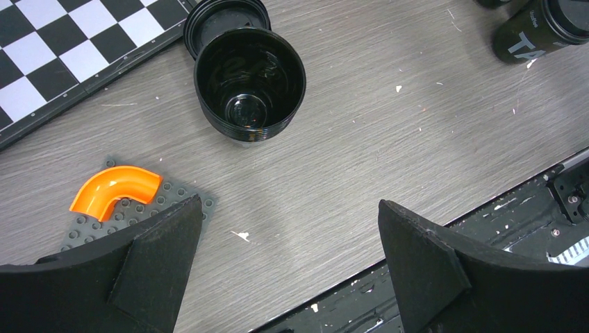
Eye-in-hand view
Measured against the orange arch at pixel (126, 180) and the lid at pixel (217, 15), the gripper tips sit closer to the orange arch.
Ignoring sideways offset, the cup at pixel (546, 27) is ahead of the fingertips along the gripper's axis by 10.9 inches.
I need to move sideways to line up with the cup at pixel (546, 27), and the move is 12.1 inches right.
